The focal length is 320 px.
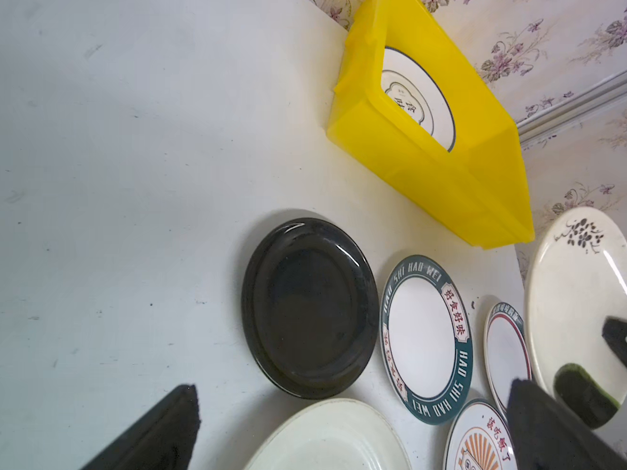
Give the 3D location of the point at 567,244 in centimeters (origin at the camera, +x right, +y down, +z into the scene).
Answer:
(19.7, 0.7, 22.3)

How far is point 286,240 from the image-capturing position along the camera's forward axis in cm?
29.7

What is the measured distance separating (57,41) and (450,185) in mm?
396

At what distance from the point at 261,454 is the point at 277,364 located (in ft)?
0.18

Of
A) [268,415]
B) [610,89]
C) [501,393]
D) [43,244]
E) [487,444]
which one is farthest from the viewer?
[610,89]

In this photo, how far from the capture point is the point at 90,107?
0.25 m

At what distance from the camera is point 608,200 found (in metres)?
0.58

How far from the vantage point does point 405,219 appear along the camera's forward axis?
435 millimetres

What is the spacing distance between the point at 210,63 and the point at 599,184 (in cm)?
75.4

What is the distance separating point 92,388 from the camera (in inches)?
8.43

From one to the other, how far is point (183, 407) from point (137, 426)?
12 mm

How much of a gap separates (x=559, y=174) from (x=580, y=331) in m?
0.59

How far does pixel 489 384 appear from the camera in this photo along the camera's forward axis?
43.6 cm

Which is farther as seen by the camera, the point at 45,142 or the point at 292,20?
the point at 292,20

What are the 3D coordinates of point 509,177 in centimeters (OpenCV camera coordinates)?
(34.9, -9.6, 52.3)

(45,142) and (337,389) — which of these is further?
(337,389)

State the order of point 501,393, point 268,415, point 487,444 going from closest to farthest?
point 268,415, point 487,444, point 501,393

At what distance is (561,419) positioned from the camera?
7.0 centimetres

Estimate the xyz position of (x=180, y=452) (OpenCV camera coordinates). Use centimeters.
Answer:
(-3.4, 5.4, 9.4)

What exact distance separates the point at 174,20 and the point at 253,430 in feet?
1.12

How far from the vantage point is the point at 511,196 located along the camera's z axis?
1.657ft

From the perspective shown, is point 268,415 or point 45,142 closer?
point 45,142

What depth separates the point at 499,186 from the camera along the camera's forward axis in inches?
20.97
